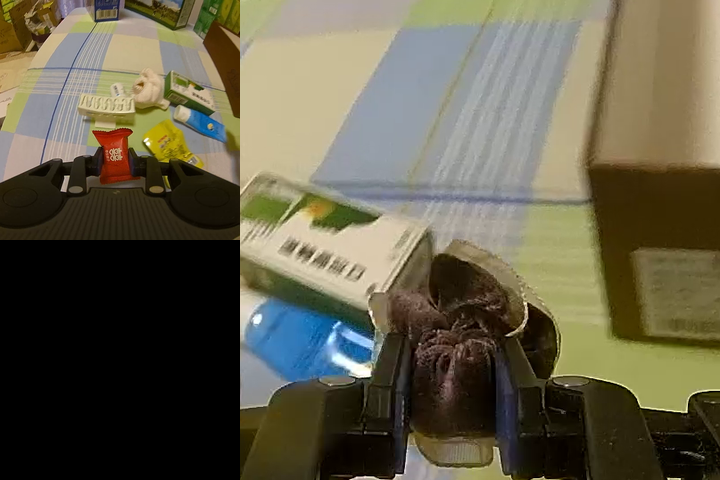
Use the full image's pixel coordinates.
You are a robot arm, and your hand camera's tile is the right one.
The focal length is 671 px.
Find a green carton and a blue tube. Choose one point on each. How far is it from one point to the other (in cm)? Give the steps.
Green carton: at (319, 244), depth ≈ 34.2 cm
Blue tube: at (299, 333), depth ≈ 32.6 cm
Offset in the image plane ≈ 4.5 cm
Depth offset = 34.2 - 32.6 = 1.6 cm
Distance = sqrt(offset in the image plane^2 + depth offset^2) = sqrt(4.5^2 + 1.6^2) = 4.8 cm
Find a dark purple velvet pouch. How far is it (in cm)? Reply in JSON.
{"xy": [457, 333], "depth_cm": 13.4}
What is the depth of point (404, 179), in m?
0.41
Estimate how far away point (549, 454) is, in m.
0.09
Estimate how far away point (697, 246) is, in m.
0.23
